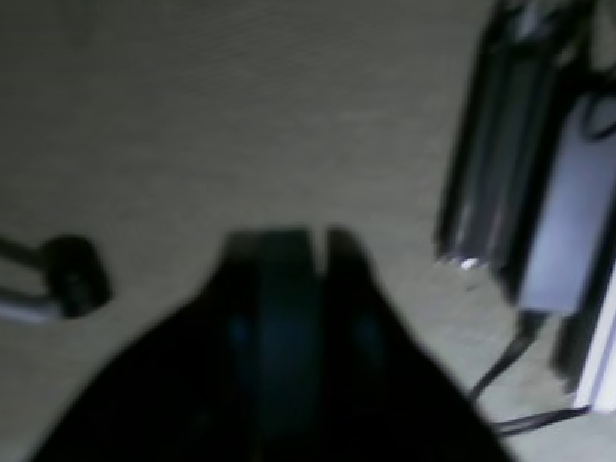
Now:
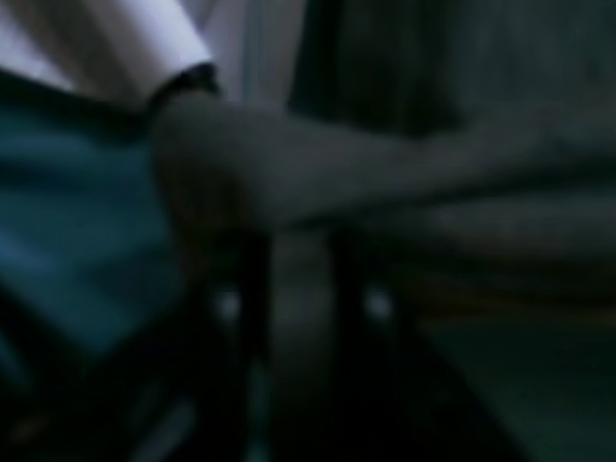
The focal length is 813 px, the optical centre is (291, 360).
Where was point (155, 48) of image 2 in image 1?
out of view
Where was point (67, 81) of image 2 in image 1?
out of view
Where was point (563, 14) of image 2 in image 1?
out of view
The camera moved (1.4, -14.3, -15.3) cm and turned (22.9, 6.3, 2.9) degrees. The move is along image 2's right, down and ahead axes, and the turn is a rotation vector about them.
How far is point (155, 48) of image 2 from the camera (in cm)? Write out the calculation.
In image 1: out of view, so can't triangulate
Estimated depth ≈ 17.1 cm
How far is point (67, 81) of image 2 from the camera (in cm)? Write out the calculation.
In image 1: out of view, so can't triangulate
Estimated depth ≈ 18.0 cm
